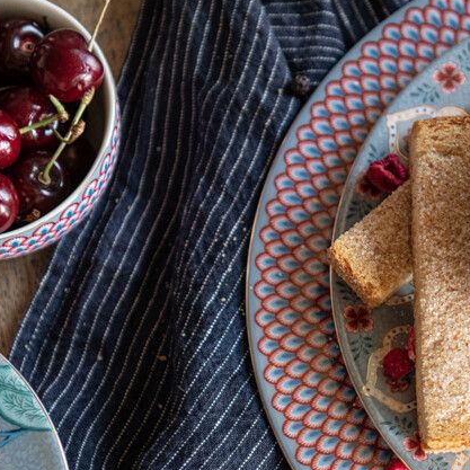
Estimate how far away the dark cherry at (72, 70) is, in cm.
71.8
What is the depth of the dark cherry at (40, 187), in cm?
72.2
